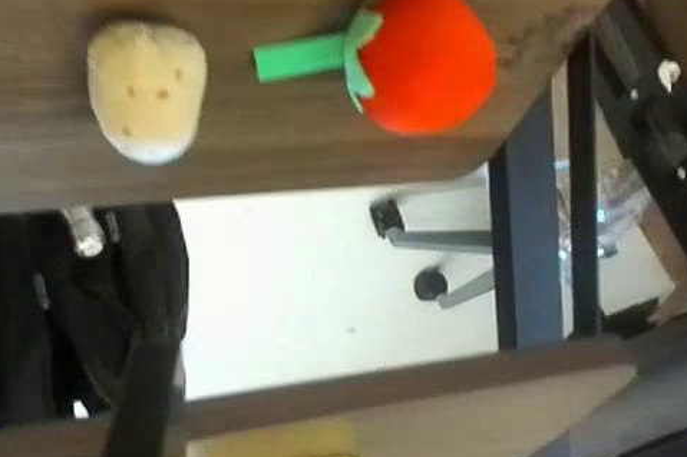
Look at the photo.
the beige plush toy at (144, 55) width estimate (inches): 1.4
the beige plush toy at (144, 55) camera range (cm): 32.5
